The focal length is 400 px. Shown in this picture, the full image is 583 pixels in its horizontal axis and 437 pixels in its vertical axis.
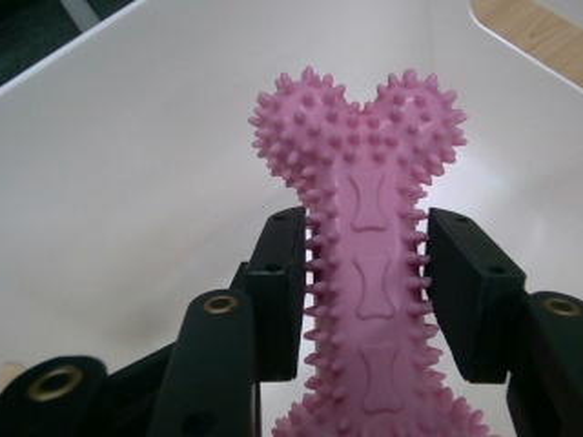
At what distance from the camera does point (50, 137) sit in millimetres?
151

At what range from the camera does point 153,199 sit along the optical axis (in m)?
0.20

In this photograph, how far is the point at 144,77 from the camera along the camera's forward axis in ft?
0.53

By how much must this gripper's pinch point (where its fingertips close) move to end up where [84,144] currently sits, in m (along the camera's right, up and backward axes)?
(-0.101, 0.037, -0.051)

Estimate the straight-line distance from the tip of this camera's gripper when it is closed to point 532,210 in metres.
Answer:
0.18

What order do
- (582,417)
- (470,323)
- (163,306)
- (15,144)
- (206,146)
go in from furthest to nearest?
(163,306) > (206,146) > (15,144) > (470,323) > (582,417)

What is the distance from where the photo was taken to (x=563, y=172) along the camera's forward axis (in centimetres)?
21.0

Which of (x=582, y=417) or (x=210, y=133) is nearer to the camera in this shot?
(x=582, y=417)

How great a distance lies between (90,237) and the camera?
0.627ft

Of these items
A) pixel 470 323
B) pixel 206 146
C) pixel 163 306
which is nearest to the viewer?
pixel 470 323

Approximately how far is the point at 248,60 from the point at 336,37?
5.5 cm

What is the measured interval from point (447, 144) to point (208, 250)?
18.4cm

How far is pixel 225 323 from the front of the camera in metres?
0.07

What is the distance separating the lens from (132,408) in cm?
6.4

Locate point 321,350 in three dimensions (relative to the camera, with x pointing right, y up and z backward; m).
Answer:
(0.006, -0.027, -0.080)

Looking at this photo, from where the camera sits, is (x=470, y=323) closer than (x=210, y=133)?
Yes

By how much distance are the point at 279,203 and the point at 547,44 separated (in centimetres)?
16.9

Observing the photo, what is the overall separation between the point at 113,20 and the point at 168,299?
0.15 meters

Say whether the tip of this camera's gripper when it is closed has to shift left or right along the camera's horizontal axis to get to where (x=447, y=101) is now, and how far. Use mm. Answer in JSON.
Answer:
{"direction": "right", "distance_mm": 17}

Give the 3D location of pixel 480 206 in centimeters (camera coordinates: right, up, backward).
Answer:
(12.2, 0.8, -24.5)

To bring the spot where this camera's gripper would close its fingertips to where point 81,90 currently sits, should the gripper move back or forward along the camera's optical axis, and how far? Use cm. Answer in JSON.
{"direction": "forward", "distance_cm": 3.6}

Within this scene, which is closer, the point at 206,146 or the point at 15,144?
the point at 15,144

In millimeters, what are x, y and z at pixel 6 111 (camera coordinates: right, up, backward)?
(-91, 34, -136)

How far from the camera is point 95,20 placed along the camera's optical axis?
4.016ft

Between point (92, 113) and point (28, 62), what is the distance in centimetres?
135.5

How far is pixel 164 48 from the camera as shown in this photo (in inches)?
6.23
